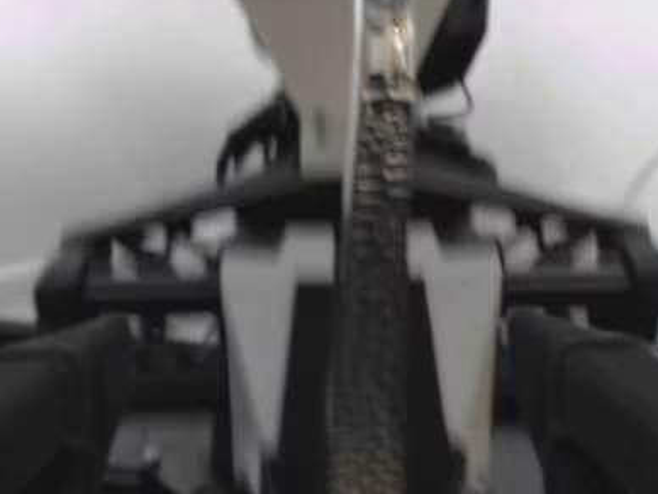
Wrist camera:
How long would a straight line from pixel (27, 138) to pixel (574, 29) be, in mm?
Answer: 451 millimetres
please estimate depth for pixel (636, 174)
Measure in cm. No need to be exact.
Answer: 90 centimetres
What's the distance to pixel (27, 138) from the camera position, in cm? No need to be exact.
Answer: 89 centimetres
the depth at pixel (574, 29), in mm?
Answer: 878 millimetres
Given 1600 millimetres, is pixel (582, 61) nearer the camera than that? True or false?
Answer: True
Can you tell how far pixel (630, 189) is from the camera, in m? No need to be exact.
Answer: 0.90 metres
